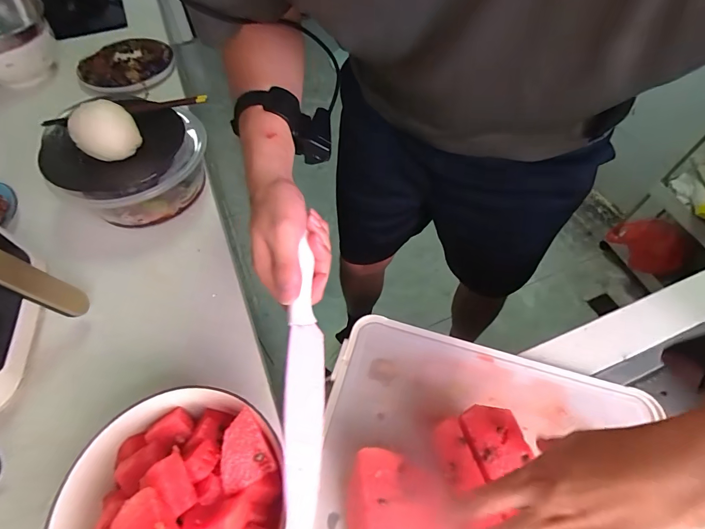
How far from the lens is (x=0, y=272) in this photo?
39.6cm

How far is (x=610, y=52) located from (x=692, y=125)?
1.531 metres

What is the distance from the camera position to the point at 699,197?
1225 millimetres

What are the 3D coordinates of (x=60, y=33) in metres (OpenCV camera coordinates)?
(-0.768, -0.609, 0.964)

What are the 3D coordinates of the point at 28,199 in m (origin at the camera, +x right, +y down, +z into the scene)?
(-0.606, -0.122, 0.684)

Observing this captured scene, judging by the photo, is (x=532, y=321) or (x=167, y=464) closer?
(x=167, y=464)

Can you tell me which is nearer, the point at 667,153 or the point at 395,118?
the point at 395,118

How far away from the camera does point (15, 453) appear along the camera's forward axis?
1.382 ft

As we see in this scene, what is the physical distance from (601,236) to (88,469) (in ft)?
5.840

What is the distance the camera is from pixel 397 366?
456mm

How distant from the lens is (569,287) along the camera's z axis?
1.494m

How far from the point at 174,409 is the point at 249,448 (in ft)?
0.314

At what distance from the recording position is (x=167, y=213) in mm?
596

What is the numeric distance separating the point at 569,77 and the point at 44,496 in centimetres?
64.9

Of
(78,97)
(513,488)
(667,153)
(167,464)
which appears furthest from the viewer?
(667,153)

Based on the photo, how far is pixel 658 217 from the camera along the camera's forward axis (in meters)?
1.403

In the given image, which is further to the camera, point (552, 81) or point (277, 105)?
point (277, 105)

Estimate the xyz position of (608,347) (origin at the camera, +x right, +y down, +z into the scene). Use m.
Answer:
(0.345, 0.112, 0.493)

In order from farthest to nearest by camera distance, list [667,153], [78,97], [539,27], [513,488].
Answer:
[667,153]
[78,97]
[513,488]
[539,27]

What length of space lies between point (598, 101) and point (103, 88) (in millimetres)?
955

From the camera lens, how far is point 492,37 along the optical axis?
263 millimetres

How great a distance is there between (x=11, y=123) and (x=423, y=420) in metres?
1.122

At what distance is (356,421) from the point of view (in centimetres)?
42.0
